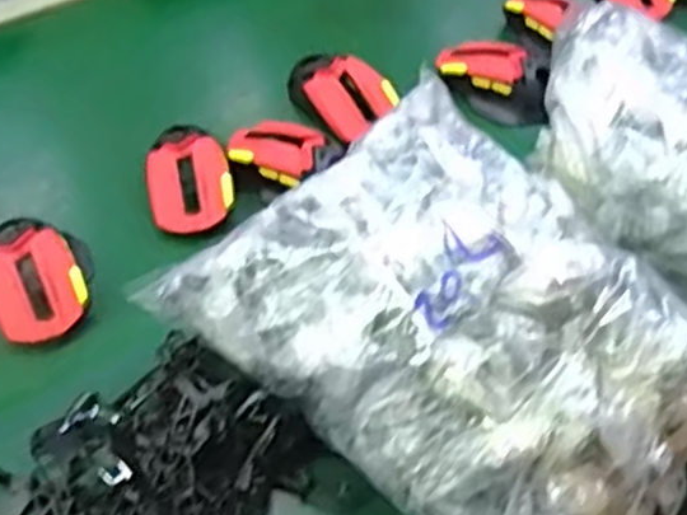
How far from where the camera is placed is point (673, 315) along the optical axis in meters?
0.49

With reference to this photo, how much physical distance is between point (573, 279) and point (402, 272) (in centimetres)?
9.3

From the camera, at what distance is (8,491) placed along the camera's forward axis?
0.54m

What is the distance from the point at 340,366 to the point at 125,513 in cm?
16.1

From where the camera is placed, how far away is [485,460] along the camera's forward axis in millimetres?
452

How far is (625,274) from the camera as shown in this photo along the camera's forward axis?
0.50 meters

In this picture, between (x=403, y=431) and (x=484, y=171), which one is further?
(x=484, y=171)

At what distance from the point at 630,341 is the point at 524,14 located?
44.2 centimetres

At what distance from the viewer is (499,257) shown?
0.49 m

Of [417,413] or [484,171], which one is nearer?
[417,413]

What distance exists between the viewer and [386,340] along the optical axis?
48.3 centimetres

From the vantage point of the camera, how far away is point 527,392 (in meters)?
0.46

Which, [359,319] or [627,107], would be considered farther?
[627,107]

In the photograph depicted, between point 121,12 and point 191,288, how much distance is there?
43.9cm

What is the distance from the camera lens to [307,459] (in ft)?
1.83

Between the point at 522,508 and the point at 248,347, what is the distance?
184 millimetres

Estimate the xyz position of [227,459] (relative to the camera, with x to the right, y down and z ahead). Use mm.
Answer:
(-71, 124, 544)

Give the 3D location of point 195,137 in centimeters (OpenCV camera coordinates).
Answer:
(-11.8, -9.5, 71.0)

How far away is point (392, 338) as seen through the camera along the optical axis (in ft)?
1.58

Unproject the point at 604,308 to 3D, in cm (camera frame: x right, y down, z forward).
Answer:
(14.0, 2.7, 47.9)

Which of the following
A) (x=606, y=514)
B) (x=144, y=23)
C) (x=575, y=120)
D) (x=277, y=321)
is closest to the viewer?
(x=606, y=514)

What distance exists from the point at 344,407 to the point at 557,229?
16.0cm

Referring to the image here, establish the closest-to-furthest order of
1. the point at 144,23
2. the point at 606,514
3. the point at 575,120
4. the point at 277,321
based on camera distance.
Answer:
the point at 606,514, the point at 277,321, the point at 575,120, the point at 144,23
